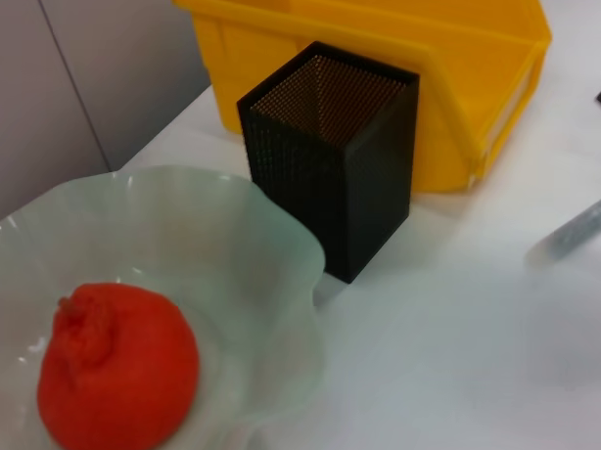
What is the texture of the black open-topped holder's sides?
Its sides are a fine mesh with lots of tiny holes.
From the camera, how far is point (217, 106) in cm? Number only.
46.2
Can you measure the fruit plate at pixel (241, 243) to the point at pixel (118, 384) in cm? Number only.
11.1
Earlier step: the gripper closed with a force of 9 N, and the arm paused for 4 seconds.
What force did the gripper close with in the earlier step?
9 N
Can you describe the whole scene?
A pale, wavy-edged dish holding a soft-looking red object sits at the lower left of a white surface. Behind it stand an empty black mesh holder and a yellow plastic bin, with a grey panel at the upper left. Part of a blurry grey object shows at the right edge.
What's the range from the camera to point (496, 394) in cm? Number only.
30.9
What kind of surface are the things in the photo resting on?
They are resting on a smooth, white surface.
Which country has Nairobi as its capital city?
Nairobi is the capital of Kenya.
